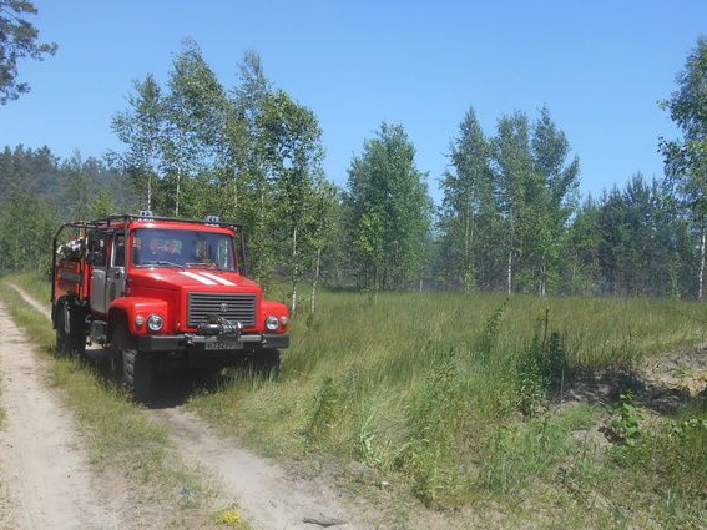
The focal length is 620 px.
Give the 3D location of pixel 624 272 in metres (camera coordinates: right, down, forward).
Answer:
(23.62, 0.65, 53.92)

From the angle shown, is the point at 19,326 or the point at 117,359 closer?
the point at 117,359

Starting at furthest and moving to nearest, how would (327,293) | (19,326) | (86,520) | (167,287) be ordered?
(327,293) → (19,326) → (167,287) → (86,520)

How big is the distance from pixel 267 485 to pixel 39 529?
186 centimetres

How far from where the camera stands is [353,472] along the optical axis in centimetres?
601

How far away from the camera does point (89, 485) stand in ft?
18.7

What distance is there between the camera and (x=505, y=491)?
5474 millimetres

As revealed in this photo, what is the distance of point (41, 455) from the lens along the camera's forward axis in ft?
21.3

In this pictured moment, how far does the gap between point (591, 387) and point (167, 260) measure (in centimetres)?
656

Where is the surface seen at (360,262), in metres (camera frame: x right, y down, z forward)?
(0.51, -0.17, 42.34)

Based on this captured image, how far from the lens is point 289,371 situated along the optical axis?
10.1 metres

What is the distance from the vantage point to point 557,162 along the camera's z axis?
4087cm

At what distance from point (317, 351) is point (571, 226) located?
109 feet

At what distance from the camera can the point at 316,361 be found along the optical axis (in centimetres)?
1046

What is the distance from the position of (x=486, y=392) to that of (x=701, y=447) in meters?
2.37

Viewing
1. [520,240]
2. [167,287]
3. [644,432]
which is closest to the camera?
[644,432]

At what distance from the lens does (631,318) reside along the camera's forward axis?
12569 millimetres

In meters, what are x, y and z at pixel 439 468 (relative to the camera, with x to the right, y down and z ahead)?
(0.79, 1.88, 5.73)

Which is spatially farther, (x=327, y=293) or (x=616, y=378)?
(x=327, y=293)

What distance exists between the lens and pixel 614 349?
957 cm

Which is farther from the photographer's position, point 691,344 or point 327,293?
point 327,293

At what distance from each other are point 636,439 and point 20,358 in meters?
11.4

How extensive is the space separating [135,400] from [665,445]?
666 centimetres
